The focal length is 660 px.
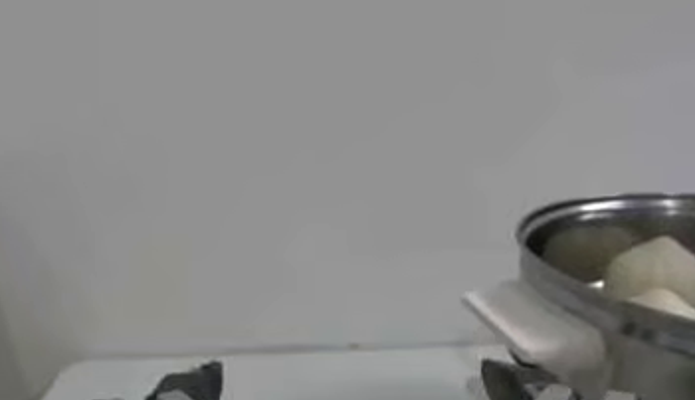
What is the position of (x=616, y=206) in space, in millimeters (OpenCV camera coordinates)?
(215, 6, 534)

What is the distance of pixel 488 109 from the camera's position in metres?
0.714

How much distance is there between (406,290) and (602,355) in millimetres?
422

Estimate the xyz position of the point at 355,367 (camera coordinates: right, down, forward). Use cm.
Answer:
(0.8, 18.4, 71.5)

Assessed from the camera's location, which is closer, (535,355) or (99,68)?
(535,355)

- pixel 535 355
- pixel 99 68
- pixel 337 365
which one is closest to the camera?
pixel 535 355

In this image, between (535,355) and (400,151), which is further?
(400,151)

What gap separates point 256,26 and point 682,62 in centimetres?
45.8

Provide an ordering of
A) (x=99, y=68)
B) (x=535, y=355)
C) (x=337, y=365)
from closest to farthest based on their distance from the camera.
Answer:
(x=535, y=355) → (x=99, y=68) → (x=337, y=365)

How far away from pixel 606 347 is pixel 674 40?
50.3 centimetres

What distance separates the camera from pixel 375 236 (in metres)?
0.735

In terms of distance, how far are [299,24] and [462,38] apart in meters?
0.170

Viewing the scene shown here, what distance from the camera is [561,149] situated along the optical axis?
28.85 inches

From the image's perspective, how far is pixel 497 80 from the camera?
708mm

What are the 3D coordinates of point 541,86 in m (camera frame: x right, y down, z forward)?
(0.206, -0.121, 0.714)

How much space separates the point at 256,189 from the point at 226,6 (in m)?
0.190

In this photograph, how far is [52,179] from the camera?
2.247ft

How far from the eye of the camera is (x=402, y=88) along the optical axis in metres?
0.699

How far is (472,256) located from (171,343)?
1.181 feet

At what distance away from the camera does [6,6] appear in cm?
63.9

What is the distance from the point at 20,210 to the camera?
0.689 m

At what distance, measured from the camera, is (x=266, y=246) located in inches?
28.52
